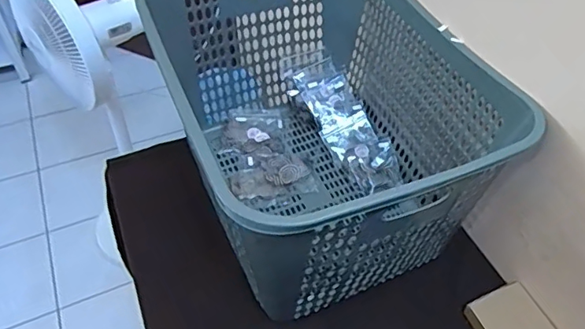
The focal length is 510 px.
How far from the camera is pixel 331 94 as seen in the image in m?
1.035

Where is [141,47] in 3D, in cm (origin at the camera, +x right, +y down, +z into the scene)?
(-63.4, -50.3, 219.8)

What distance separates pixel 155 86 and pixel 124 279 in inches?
37.31

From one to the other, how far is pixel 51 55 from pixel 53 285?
857 mm

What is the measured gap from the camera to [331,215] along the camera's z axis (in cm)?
51.3

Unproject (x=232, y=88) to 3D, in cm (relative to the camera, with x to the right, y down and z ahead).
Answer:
(-11.8, -15.7, 104.2)

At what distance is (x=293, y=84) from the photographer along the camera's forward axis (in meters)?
1.077

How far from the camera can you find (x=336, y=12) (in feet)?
3.316

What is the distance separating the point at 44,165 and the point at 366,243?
5.946 ft

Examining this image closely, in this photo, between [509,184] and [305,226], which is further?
[509,184]

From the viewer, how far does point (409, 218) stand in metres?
0.615

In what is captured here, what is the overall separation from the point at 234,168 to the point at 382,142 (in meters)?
0.291

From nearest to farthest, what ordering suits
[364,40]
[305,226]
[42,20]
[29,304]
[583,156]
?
[305,226] → [583,156] → [364,40] → [42,20] → [29,304]

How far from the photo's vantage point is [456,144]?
0.809 meters

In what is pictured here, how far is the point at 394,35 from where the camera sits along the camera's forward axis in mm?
937

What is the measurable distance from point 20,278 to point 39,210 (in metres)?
0.272

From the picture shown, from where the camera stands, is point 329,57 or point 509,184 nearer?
point 509,184

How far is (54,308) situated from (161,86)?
1040 millimetres

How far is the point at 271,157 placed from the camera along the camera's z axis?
3.236ft

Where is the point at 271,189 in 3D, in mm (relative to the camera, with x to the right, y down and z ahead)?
(-35, 44, 952)

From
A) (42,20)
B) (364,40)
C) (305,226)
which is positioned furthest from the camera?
(42,20)

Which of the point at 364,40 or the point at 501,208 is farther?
the point at 364,40

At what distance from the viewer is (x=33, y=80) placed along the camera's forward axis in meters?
2.443
